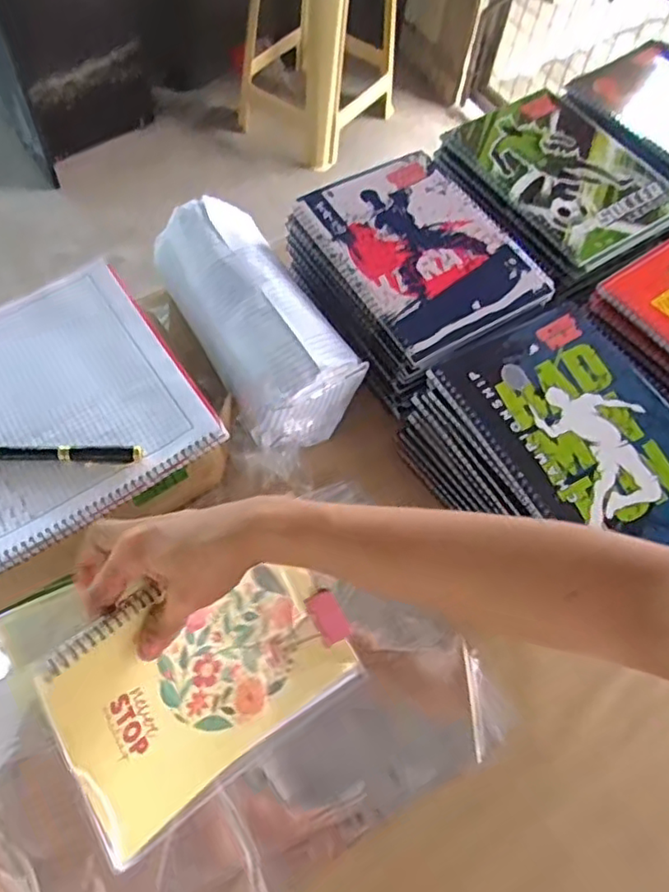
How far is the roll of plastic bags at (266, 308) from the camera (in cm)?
57.7
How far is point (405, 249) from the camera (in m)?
0.557
